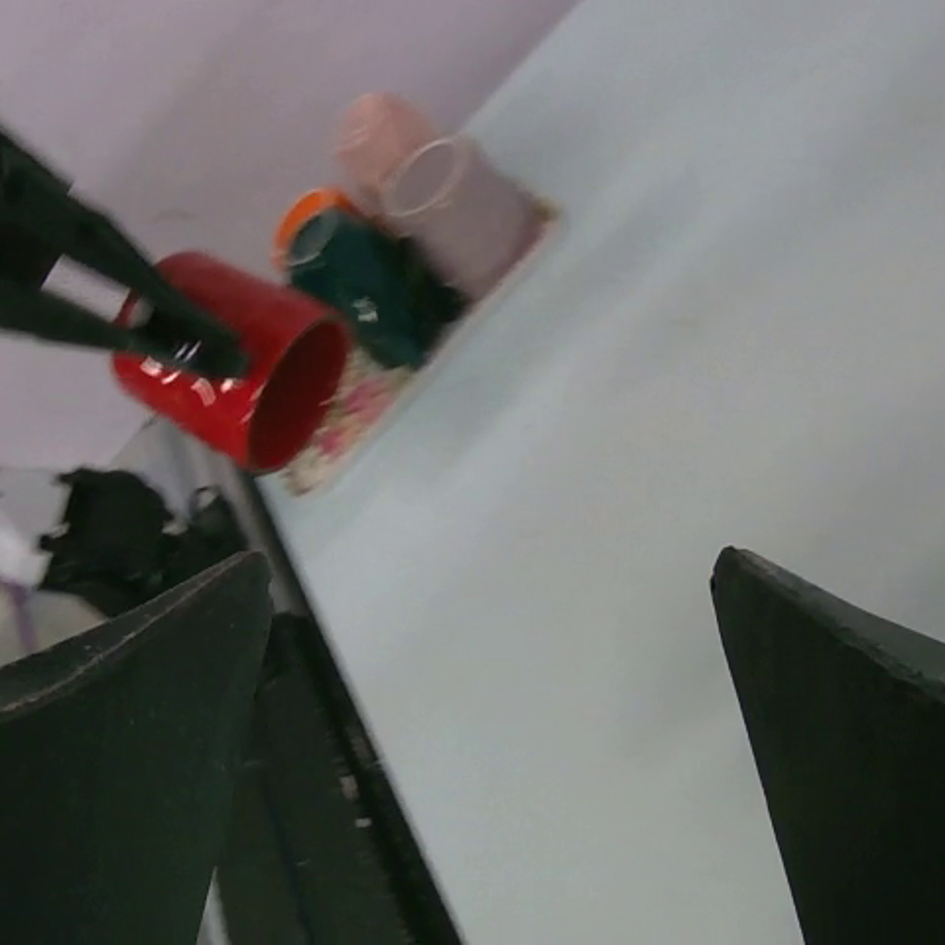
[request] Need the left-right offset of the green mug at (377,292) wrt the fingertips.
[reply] left: 8.4 centimeters
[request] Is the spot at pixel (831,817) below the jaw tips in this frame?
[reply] yes
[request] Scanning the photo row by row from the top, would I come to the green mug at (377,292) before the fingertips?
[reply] yes
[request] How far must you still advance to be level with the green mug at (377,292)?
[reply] 36.6 centimeters
